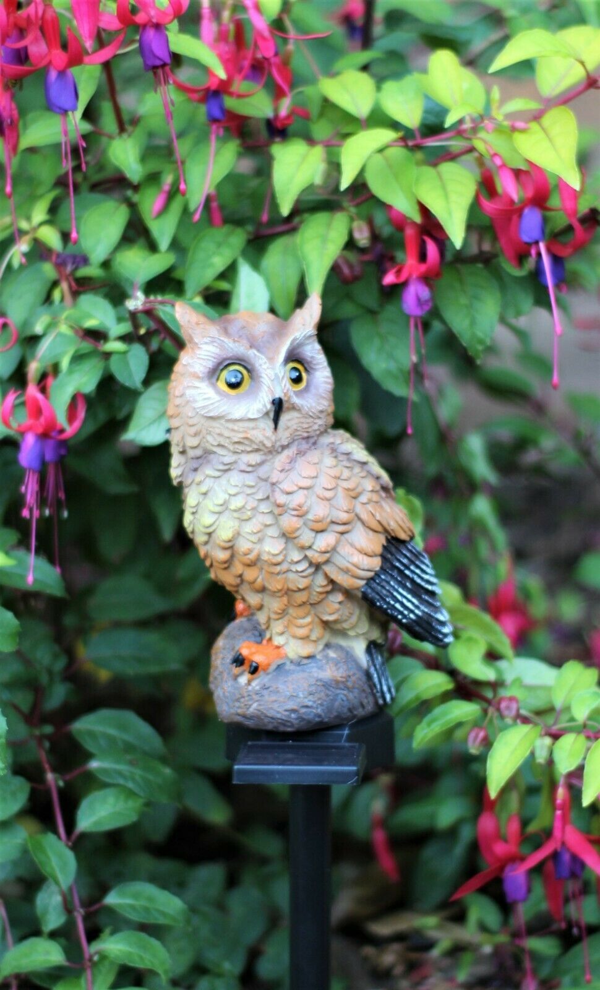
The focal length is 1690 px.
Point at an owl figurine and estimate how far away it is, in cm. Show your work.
Location: (292, 497)
Opposite edges: (185, 304), (384, 702)
Size in pixels = √((384 - 185)² + (702 - 304)²) = 445 px
True size ≈ 15.0 cm
Distance = focal length · true size / size in pixels = 1690 · 15.0 / 445 = 57.0 cm
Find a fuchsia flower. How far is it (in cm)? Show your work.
Location: (415, 284)
Opposite edges: (409, 435), (415, 223)
Size in pixels = √((415 - 409)² + (435 - 223)²) = 212 px
True size ≈ 7.6 cm
Distance = focal length · true size / size in pixels = 1690 · 7.6 / 212 = 60.6 cm
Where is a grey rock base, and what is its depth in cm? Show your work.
Location: (289, 686)
Opposite edges: (212, 674), (377, 702)
Size in pixels = √((377 - 212)² + (702 - 674)²) = 167 px
True size ≈ 5.7 cm
Distance = focal length · true size / size in pixels = 1690 · 5.7 / 167 = 57.7 cm
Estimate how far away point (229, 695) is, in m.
0.587
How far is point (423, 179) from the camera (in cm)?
59.1
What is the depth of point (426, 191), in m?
0.585
